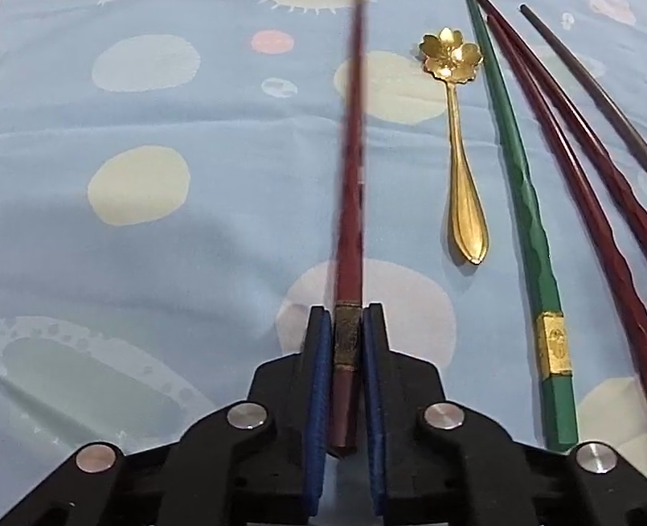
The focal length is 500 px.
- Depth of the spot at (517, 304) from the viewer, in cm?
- 13.8 cm
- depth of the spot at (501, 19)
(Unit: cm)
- 22.1 cm
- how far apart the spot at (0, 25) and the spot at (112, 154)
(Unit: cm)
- 14.3 cm
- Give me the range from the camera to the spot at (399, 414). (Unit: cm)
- 8.7 cm
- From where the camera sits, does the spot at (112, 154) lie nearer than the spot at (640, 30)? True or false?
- true
